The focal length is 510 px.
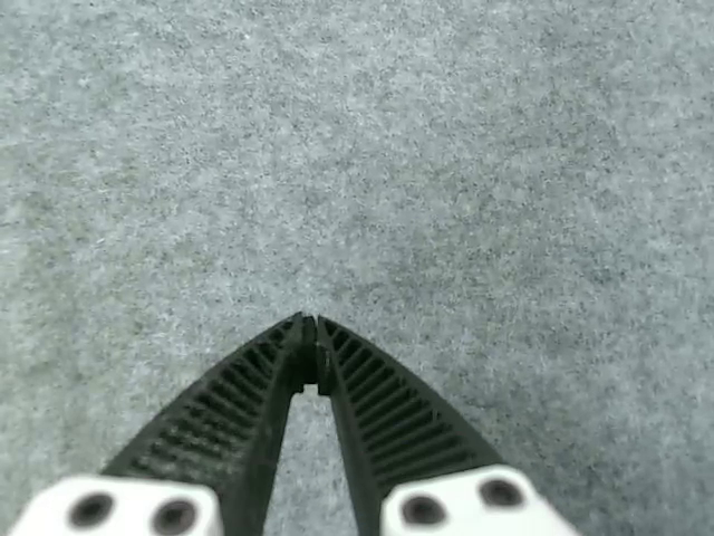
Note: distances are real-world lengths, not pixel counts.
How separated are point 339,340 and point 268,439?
33mm

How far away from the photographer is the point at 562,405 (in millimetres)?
171

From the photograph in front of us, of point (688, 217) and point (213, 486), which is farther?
point (688, 217)

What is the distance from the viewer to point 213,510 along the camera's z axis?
73 mm

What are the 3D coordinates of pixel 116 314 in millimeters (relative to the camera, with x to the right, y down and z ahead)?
(-81, 19, 177)

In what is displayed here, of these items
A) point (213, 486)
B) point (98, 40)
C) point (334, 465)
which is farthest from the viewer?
point (98, 40)

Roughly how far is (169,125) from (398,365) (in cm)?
13.9

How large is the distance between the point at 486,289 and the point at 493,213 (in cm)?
2.9

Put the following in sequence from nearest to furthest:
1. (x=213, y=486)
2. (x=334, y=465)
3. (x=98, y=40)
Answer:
(x=213, y=486) → (x=334, y=465) → (x=98, y=40)

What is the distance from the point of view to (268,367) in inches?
4.39

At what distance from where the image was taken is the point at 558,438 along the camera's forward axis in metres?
0.169

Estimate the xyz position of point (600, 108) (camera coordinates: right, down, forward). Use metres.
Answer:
(0.098, -0.060, 0.201)

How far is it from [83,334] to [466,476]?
14.5 cm

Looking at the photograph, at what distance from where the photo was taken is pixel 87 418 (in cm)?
16.8

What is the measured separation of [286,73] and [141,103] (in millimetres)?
57

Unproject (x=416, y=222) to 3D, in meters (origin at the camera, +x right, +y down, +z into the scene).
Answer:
(0.024, -0.014, 0.187)

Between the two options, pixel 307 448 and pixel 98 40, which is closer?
pixel 307 448

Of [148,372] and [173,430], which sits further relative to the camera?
[148,372]

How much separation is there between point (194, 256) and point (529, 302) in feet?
0.396

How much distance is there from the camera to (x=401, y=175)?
192mm

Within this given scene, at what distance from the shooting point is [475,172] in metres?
0.193

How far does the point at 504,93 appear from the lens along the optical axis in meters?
0.201

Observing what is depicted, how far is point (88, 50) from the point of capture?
20.2 centimetres
